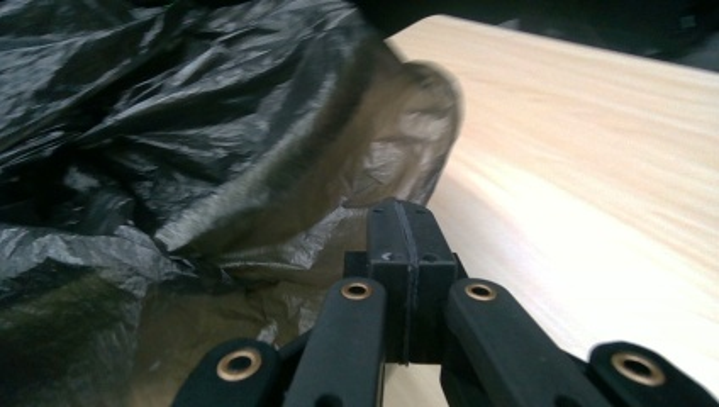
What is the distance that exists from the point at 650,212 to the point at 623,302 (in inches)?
3.18

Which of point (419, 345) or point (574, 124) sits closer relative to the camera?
point (419, 345)

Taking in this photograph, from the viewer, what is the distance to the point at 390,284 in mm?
79

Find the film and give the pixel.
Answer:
[280,229]

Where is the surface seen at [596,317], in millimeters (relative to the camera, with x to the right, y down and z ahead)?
(150, 73, 231)

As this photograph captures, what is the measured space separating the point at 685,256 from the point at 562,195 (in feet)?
0.290

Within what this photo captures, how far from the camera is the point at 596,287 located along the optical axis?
24.4 centimetres

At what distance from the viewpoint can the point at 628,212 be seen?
27.4 centimetres

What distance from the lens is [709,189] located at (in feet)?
0.875

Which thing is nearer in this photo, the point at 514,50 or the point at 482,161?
the point at 482,161

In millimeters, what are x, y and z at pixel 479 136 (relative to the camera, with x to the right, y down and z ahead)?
(125, -70, 384)

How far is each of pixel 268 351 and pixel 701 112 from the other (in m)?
0.415

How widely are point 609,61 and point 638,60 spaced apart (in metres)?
0.025

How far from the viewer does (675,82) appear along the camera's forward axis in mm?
350

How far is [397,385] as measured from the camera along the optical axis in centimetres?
23.9

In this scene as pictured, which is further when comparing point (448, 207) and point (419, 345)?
point (448, 207)

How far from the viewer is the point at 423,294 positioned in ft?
0.257

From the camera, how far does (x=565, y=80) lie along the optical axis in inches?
15.87
